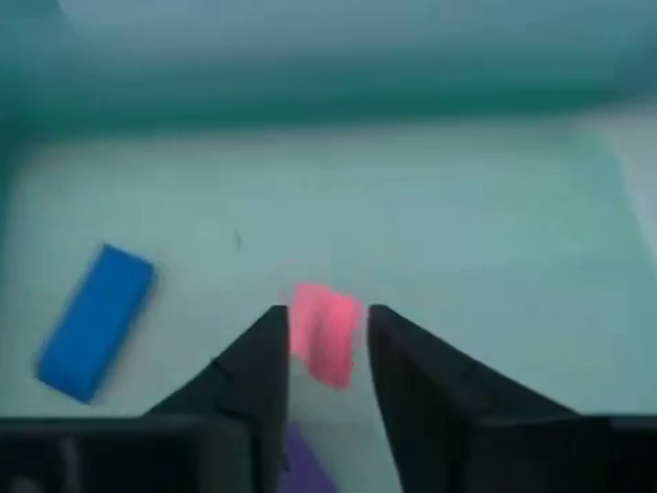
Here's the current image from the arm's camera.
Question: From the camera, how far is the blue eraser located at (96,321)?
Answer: I'd estimate 14 cm.

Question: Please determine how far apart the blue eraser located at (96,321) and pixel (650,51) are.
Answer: ~21 cm

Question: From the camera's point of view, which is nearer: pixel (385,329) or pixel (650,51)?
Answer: Pixel (385,329), I think.

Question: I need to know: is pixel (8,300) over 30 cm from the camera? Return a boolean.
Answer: False

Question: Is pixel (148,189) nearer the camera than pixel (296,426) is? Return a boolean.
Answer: False

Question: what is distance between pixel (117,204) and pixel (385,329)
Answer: It comes to 12 cm.

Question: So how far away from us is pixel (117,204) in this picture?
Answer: I'd say 16 cm.

